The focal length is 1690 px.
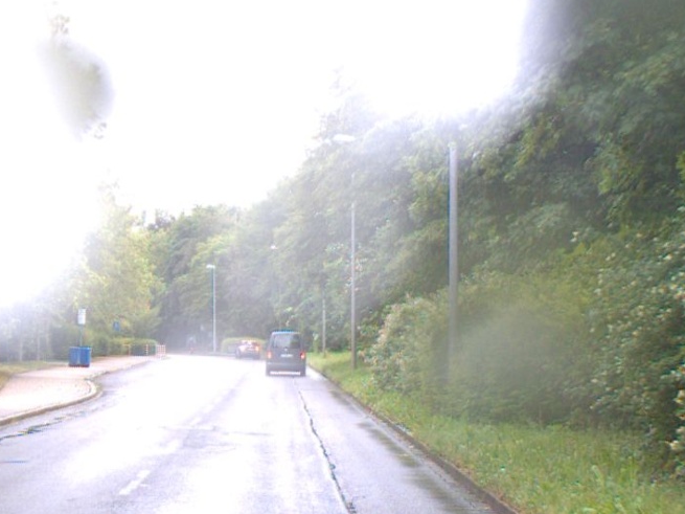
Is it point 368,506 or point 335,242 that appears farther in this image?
point 335,242

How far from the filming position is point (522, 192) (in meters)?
29.5

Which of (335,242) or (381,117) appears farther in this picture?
(335,242)

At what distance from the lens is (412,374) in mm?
33782

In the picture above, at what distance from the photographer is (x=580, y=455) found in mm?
16532

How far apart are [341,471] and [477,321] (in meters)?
8.09

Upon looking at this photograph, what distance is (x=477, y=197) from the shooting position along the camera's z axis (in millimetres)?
30053

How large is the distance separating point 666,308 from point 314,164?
2331 inches

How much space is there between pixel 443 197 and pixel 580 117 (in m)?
15.5

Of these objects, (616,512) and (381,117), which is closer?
(616,512)

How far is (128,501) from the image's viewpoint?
50.7 feet

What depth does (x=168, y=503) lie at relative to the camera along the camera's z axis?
15.4 m

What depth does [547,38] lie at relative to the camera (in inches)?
636

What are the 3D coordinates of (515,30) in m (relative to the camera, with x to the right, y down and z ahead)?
(1.58, -1.97, 15.62)

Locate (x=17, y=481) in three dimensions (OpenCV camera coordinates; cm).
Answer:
(-352, 230, 1811)

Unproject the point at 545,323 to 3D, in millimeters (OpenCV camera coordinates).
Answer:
(2659, 843, 22175)

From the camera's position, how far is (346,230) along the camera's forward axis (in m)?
70.6

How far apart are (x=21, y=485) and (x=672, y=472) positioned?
680 centimetres

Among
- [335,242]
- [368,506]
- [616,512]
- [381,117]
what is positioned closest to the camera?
[616,512]

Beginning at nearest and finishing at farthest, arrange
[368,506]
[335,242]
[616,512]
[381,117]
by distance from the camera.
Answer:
[616,512]
[368,506]
[381,117]
[335,242]

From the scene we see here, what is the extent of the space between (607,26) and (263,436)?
37.9 ft

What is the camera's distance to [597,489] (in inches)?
541

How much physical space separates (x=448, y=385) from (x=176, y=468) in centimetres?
874
